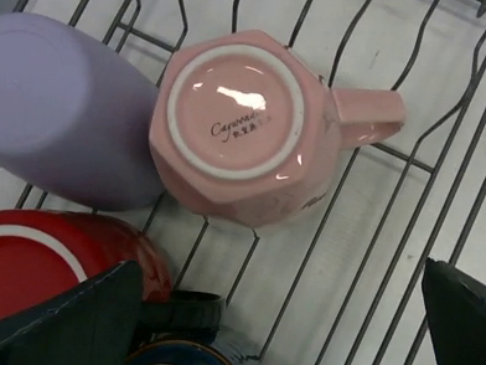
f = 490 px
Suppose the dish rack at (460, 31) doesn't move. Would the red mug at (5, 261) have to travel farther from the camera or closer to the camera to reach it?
farther
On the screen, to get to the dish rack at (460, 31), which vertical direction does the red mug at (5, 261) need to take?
up
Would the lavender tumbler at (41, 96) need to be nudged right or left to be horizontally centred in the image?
right
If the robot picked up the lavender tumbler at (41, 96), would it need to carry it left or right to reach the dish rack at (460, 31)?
right
